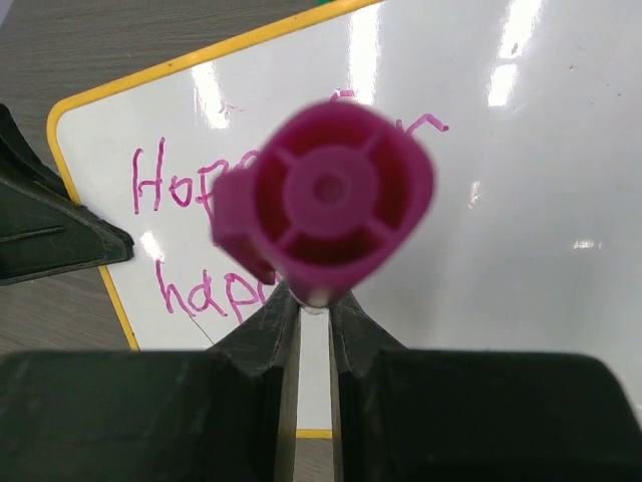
the spot at 482,319 observed depth: 6.8 inches
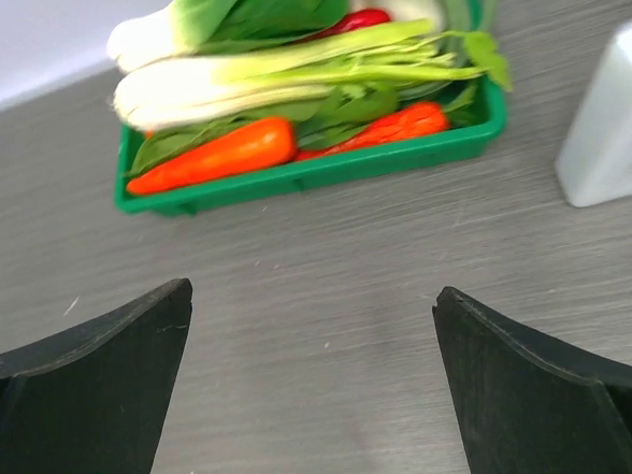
the spot at 343,276 observed depth: 15.3 inches
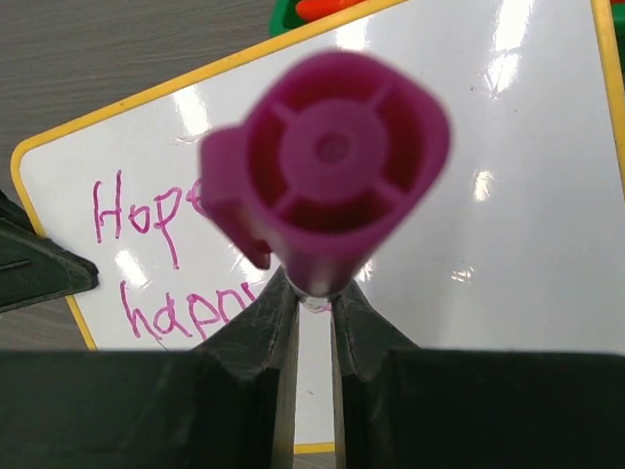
the spot at 355,144 observed depth: 2.1 inches
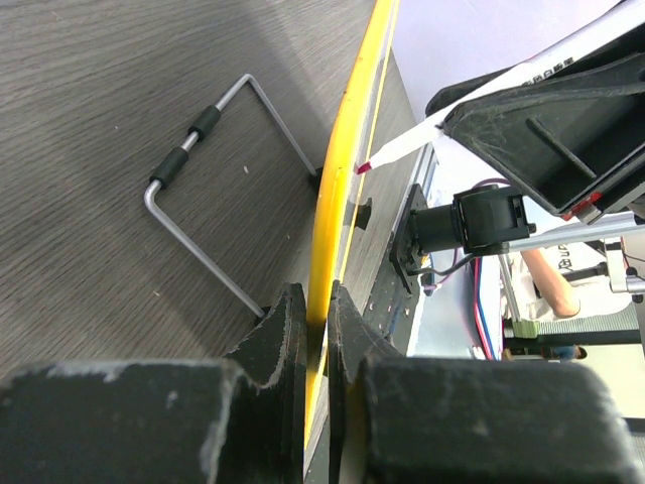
the spot at 621,337 observed depth: 151.7 inches
